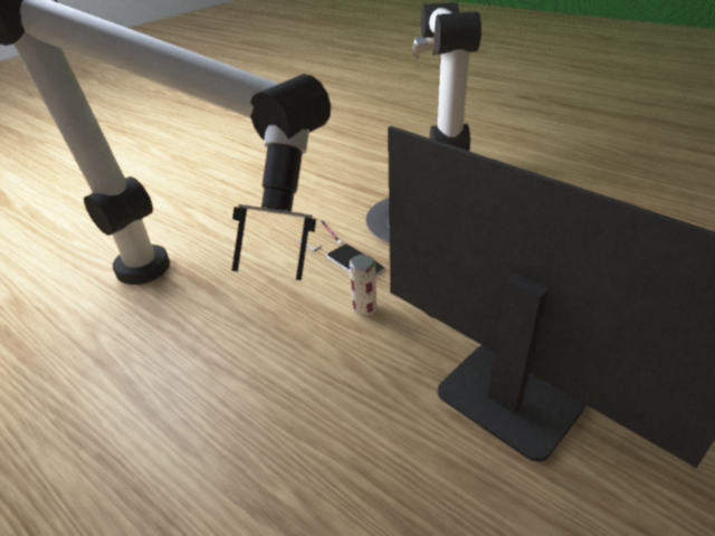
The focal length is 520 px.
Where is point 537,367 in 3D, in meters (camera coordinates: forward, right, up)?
(0.842, 0.293, -0.162)

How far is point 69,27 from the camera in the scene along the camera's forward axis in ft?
3.097

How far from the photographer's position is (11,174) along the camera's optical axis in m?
1.763

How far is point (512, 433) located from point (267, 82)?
0.739 m

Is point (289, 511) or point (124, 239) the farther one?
point (124, 239)

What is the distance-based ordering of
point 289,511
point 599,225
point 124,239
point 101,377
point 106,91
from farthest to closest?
point 106,91, point 124,239, point 101,377, point 289,511, point 599,225

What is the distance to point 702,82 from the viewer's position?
83.32 inches

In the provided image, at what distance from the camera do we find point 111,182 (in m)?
1.131

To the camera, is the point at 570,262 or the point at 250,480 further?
the point at 250,480

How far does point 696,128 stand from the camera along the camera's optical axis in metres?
1.775

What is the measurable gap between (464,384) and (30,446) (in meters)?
0.777

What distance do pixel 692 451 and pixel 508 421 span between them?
268 mm

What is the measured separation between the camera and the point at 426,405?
0.935 metres

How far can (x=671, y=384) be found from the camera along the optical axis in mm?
679

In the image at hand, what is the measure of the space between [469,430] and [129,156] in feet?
5.003

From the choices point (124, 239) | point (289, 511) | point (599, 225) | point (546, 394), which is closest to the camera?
point (599, 225)

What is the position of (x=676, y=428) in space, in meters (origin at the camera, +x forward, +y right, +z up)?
(0.707, 0.435, -0.218)

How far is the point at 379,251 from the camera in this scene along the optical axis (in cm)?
131.0

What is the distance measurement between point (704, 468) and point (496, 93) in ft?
5.499

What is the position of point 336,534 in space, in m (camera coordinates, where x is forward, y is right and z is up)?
(0.764, -0.030, -0.392)

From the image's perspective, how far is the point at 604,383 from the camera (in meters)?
0.758

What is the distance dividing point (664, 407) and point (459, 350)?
1.294ft
